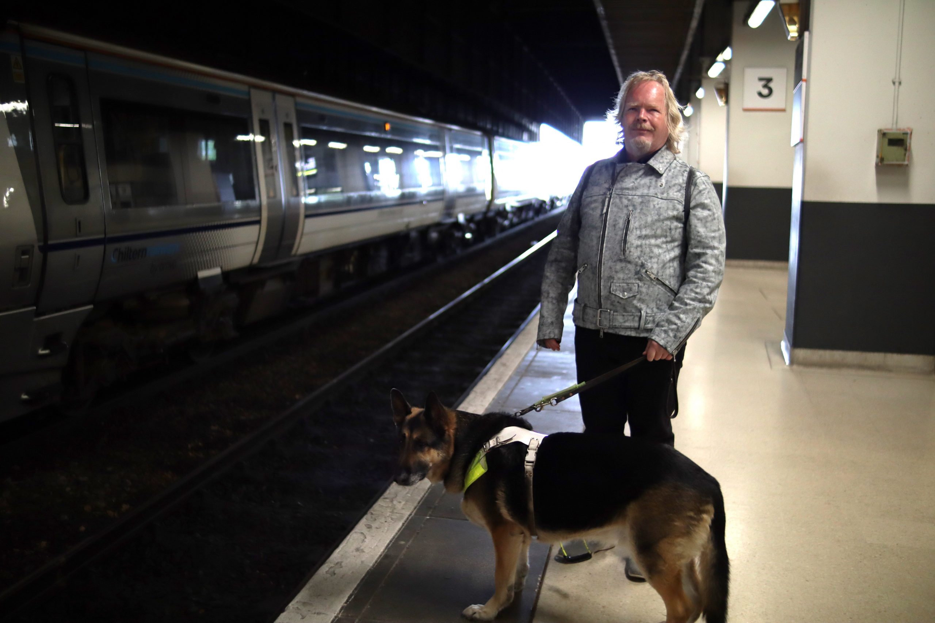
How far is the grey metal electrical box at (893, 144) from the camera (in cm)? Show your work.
Edges: (893, 128), (893, 165)
Actual span across the line of sight ≈ 30.1 cm
Span in pixels = 165 − 128 = 37 px
Focal length ≈ 770 px
Distance = focal length × actual span / span in pixels = 770 × 30.1 / 37 = 626.4 cm
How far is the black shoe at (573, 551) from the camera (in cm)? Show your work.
Edges: (554, 558), (590, 550)
Actual span across the line of sight ≈ 17.1 cm
Span in pixels = √((590 − 554)² + (558 − 550)²) = 37 px
Distance = focal length × actual span / span in pixels = 770 × 17.1 / 37 = 355.9 cm
